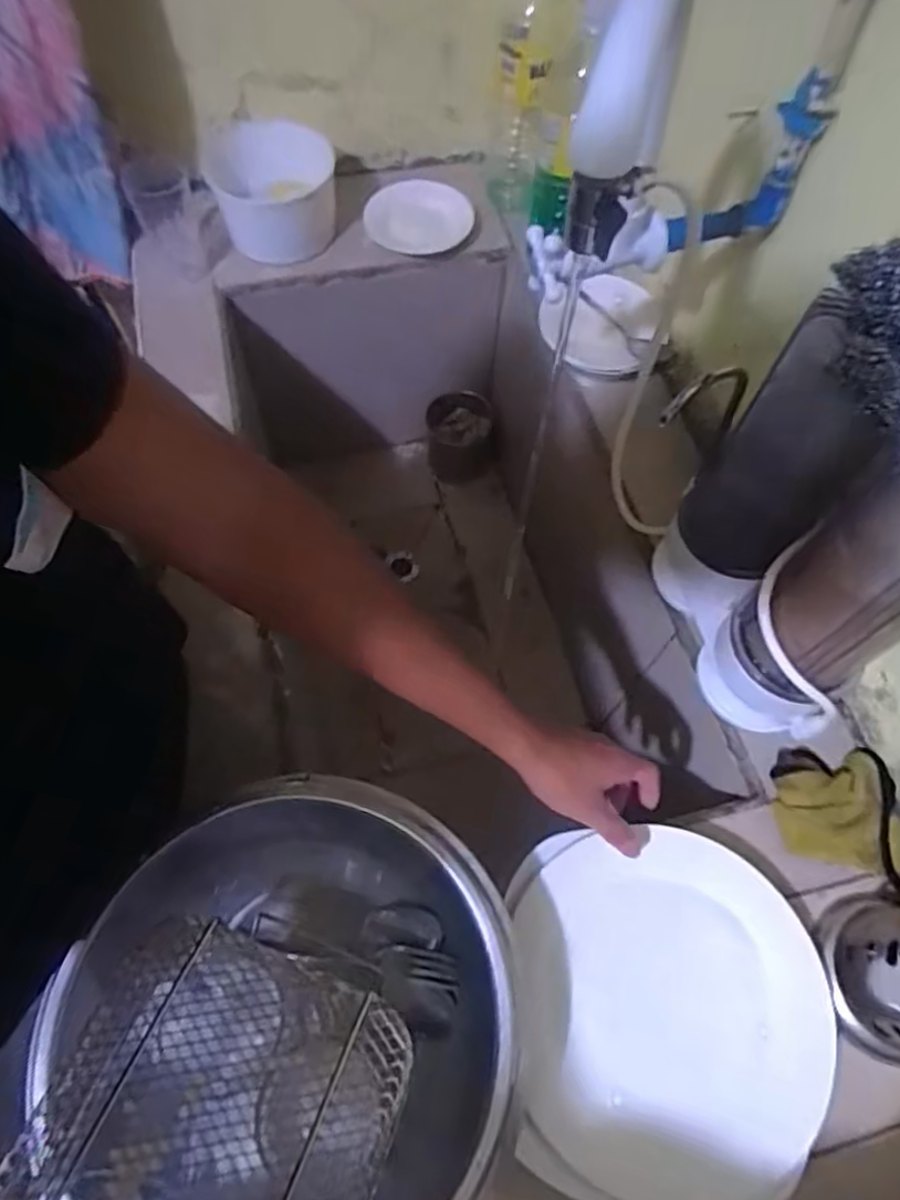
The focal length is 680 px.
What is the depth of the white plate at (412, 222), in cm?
95.3
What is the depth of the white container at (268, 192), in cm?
92.0
